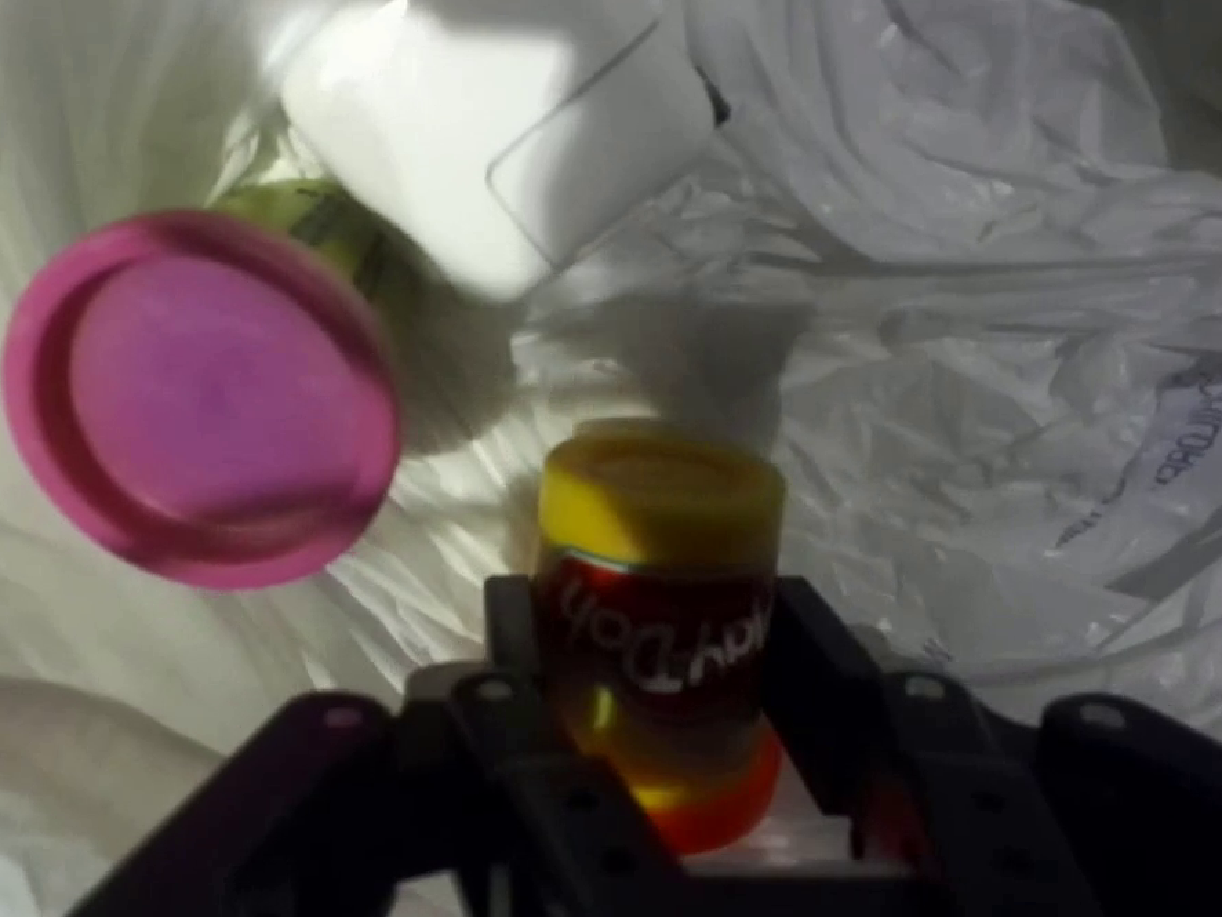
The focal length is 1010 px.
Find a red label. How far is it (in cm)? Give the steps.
Position in the image: (661, 632)
Edges: (542, 627), (760, 653)
Size in pixels = √((760 − 542)² + (653 − 627)²) = 220 px
Physical size ≈ 3.2 cm
Distance = focal length × physical size ÷ size in pixels = 1010 × 3.2 ÷ 220 = 14.7 cm
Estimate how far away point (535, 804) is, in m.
0.096
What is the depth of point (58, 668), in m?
0.225
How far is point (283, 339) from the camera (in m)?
0.121
